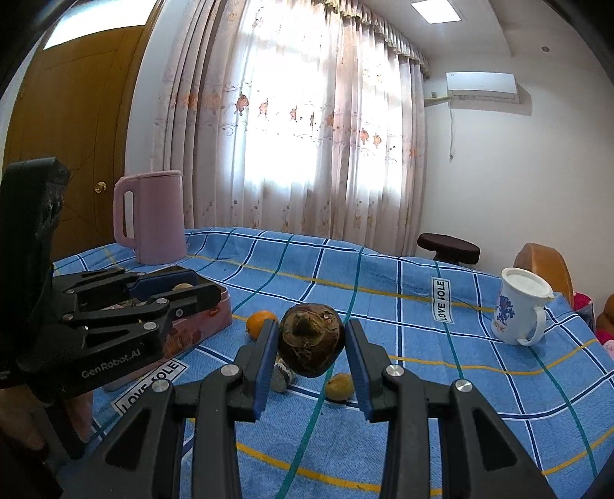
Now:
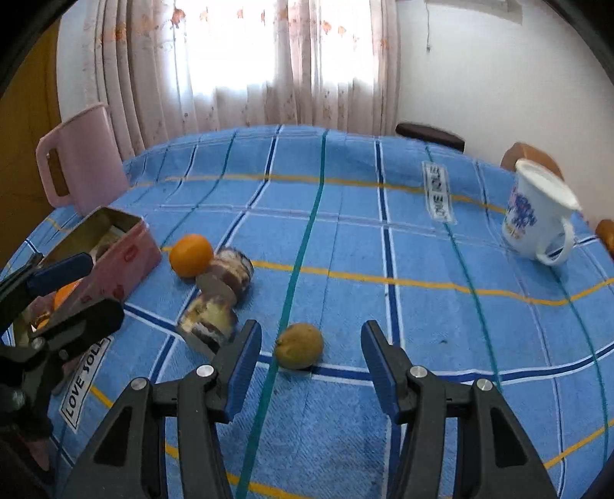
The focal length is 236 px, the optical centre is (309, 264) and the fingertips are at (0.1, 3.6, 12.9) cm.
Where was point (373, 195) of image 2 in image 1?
[393, 303]
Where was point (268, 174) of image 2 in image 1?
[315, 278]
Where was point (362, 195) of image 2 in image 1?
[384, 302]
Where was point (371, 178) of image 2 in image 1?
[392, 289]
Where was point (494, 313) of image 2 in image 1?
[474, 379]
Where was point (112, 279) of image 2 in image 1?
[196, 324]
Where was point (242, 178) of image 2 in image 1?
[293, 276]
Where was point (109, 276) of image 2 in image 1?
[194, 321]
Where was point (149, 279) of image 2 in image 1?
[221, 333]
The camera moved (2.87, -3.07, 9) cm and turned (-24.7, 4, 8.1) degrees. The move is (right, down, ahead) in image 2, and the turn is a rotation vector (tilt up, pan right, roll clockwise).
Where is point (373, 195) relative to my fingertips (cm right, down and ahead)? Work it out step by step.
Match in image 1: (393, 303)
Lens distortion: small
With the camera's turn undone = (393, 303) rotated by (24.7, -4, -8.1) degrees = (374, 188)
Disparity in y = 188 - 195 = -7 px, too small to triangulate
Depth ≈ 27.1 cm
Right of the camera ≈ 7.8 cm
Down from the camera ≈ -8.4 cm
From the fingertips = (right, down, depth) - fingertips = (7.8, -8.4, 27.1) - (0.1, 3.6, 12.9) = (7.7, -12.0, 14.2) cm
Between the fingers? no
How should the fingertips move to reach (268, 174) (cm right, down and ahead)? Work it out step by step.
Match in image 1: (315, 278)
Lens distortion: too large to triangulate
Depth ≈ 30.9 cm
Right of the camera ≈ -5.8 cm
Down from the camera ≈ -12.5 cm
From the fingertips = (right, down, depth) - fingertips = (-5.8, -12.5, 30.9) - (0.1, 3.6, 12.9) = (-5.9, -16.1, 18.0) cm
Between the fingers? no
